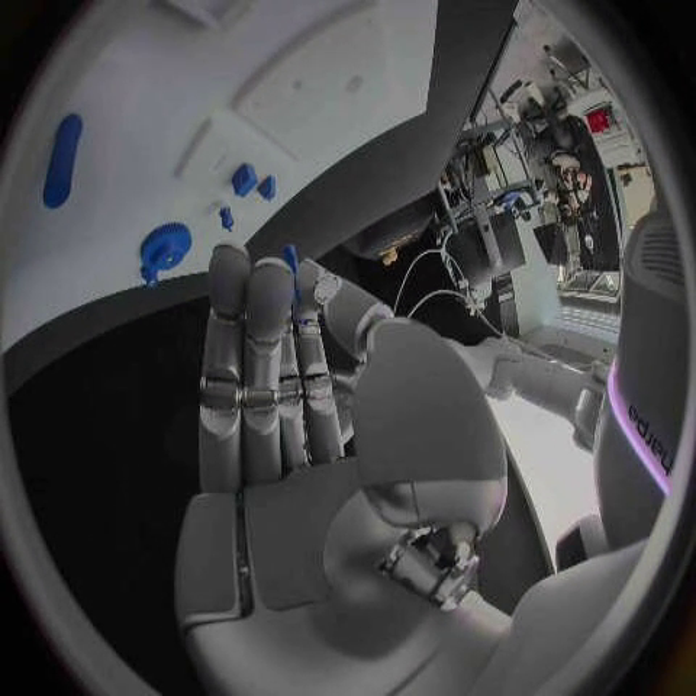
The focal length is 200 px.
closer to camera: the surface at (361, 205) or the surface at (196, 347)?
surface at (196, 347)

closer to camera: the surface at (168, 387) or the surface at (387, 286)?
surface at (168, 387)

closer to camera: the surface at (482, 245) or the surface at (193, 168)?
surface at (193, 168)

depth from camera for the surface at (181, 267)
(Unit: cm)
22.0

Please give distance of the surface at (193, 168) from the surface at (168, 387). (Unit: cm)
31.7

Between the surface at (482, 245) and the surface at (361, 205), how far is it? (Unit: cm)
100.4

